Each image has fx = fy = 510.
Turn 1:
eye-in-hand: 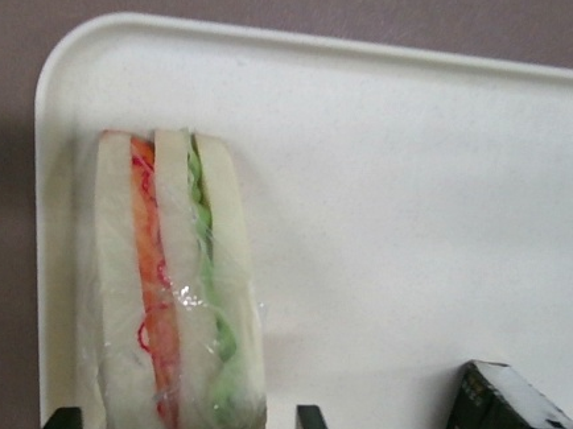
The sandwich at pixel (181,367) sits 13.9 centimeters from the camera.
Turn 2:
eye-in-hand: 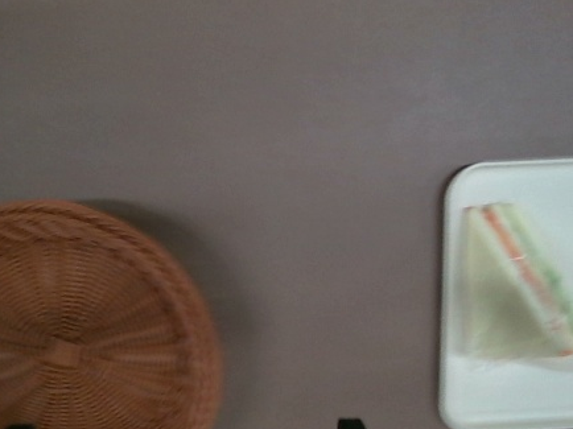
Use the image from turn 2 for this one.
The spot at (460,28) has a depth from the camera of 46.5 centimeters.
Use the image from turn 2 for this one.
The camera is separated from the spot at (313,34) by 45.9 centimeters.
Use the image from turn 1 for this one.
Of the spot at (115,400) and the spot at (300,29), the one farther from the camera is the spot at (300,29).
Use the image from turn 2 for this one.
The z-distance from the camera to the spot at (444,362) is 49.9 centimeters.
